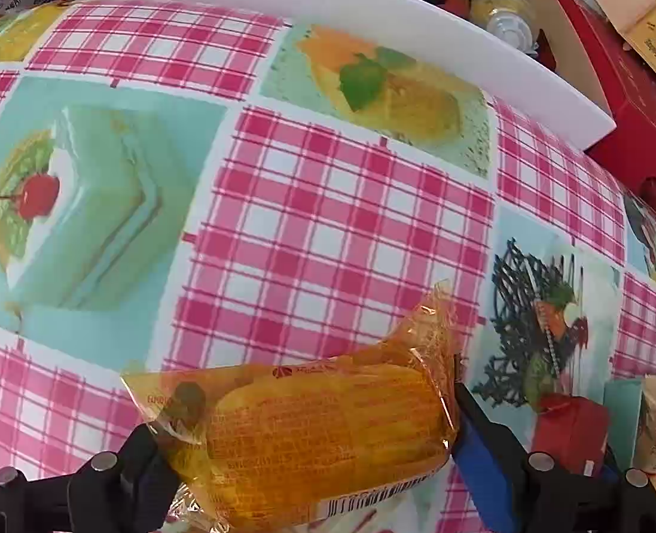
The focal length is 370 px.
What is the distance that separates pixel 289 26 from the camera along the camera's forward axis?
16.1 cm

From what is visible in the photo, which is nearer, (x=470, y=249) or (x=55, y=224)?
(x=55, y=224)

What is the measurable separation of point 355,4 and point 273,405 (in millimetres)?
207

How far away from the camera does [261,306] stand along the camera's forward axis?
13.3cm

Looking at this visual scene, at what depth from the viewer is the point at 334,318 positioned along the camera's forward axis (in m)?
0.139

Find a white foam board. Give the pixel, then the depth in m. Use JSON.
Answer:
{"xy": [320, 0], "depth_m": 0.171}

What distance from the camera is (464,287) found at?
155 millimetres

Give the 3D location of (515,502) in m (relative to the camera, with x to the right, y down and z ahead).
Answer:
(0.040, 0.049, 0.058)

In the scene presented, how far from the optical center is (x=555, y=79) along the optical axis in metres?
0.186

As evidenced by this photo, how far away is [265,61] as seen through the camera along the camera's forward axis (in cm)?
14.9

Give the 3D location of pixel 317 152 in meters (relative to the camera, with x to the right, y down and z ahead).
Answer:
(-0.004, -0.047, 0.147)

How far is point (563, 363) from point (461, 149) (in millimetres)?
126

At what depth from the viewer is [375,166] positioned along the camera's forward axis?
0.153 metres

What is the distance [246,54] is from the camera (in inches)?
5.80

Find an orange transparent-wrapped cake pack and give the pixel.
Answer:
(316,438)

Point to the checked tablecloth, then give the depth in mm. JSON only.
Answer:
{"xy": [320, 216], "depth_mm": 144}

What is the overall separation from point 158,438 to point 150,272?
0.068m

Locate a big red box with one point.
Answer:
(637, 133)

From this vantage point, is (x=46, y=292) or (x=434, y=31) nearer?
(x=46, y=292)

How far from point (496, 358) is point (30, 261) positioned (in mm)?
207

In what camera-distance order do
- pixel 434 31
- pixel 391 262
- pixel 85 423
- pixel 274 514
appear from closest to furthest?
pixel 274 514 < pixel 85 423 < pixel 391 262 < pixel 434 31
